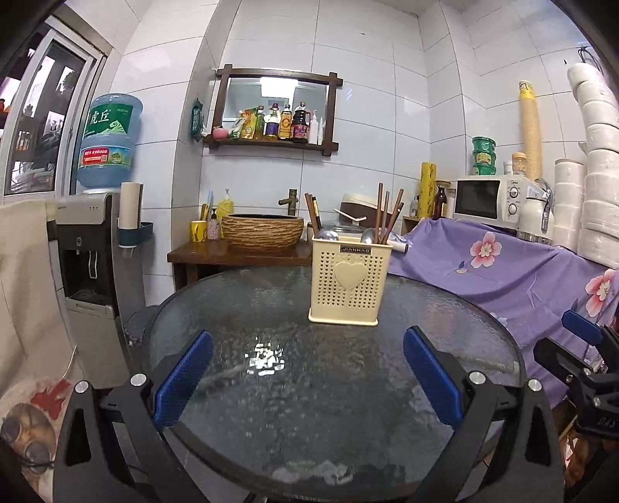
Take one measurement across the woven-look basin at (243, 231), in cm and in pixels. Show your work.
True size ≈ 34.7 cm
Edge pixels: (223, 230), (301, 233)
Size in pixels = √((301 - 223)² + (233 - 230)²) = 78 px
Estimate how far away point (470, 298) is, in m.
0.711
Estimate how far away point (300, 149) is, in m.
1.287
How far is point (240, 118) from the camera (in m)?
1.114
